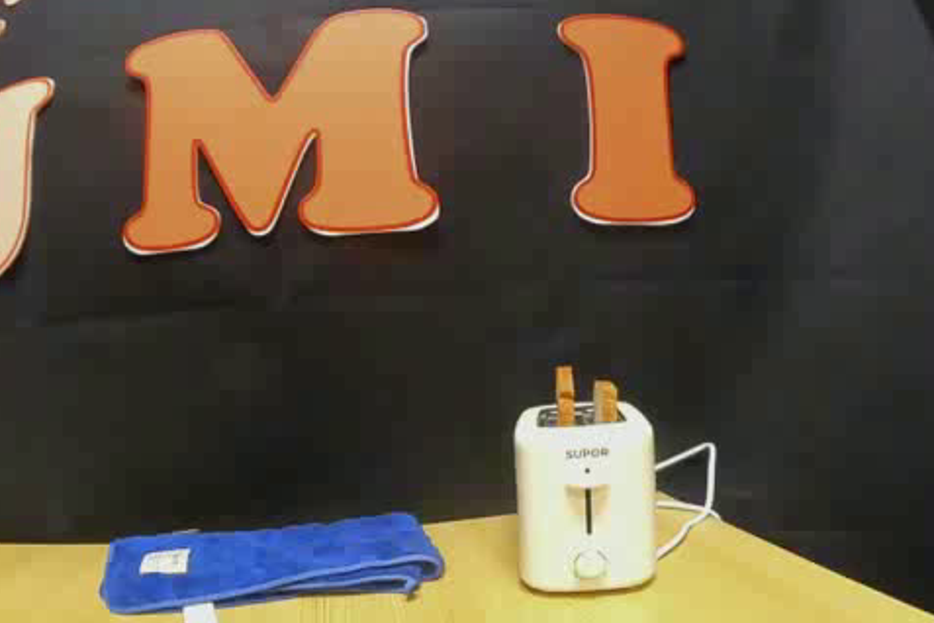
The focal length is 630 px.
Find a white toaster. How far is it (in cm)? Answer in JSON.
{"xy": [592, 459], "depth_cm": 51.1}
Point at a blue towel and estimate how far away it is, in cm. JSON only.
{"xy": [331, 557], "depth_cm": 61.0}
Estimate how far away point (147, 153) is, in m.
0.651
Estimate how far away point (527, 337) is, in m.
0.736
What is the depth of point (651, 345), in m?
0.751
